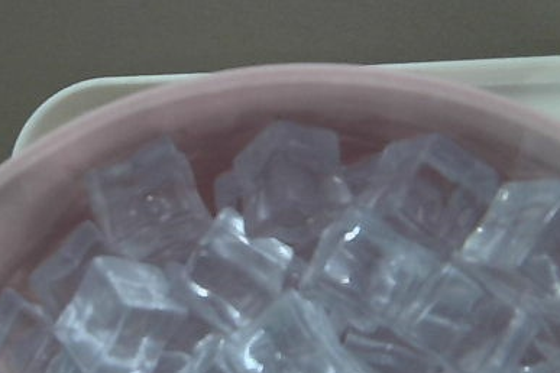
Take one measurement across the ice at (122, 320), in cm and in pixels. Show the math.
Real size ≈ 2.5 cm
Edge pixels: (76, 294), (164, 344)
Size in the image = √((164 - 76)² + (344 - 294)²) = 101 px
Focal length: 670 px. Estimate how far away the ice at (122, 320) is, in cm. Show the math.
Depth = focal length × real size / size in the image = 670 × 2.5 / 101 = 16.6 cm
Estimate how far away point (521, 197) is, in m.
0.147
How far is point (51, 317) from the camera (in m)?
0.174
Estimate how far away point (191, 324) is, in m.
0.162
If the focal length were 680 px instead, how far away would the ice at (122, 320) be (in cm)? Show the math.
Depth = focal length × real size / size in the image = 680 × 2.5 / 101 = 16.8 cm
